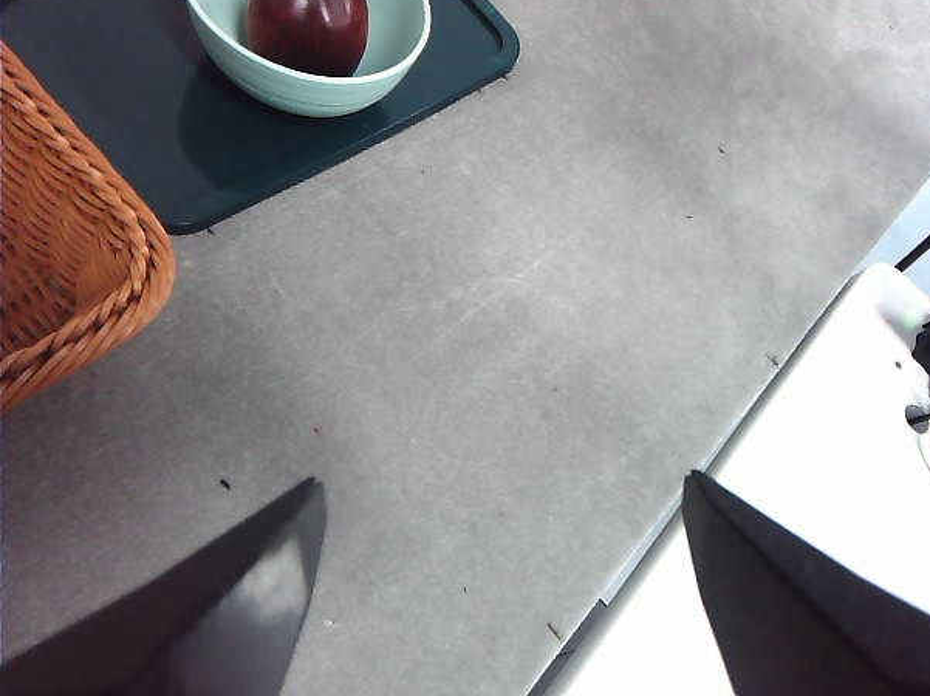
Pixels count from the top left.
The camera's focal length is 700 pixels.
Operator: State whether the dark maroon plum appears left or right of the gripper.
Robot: To center on the dark maroon plum, the arm must translate left.
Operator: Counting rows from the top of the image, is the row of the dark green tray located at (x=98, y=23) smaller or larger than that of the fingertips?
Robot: The row number is smaller for the dark green tray located at (x=98, y=23).
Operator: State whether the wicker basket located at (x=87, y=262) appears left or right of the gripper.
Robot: To center on the wicker basket, the arm must translate left.
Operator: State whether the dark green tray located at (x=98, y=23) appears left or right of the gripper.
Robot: To center on the dark green tray, the arm must translate left.
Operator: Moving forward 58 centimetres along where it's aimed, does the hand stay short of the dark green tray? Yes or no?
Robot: No
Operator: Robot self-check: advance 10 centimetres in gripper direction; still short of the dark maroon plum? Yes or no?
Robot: Yes
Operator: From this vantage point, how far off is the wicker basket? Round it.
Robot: The distance between the lens and the wicker basket is 28 centimetres.
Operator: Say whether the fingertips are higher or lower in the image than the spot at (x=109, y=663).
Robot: The fingertips are higher in the image.
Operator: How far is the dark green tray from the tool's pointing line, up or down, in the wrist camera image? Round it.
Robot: In the wrist camera image, the vertical offset of the dark green tray from the gripper's pointing line is 9 centimetres up.
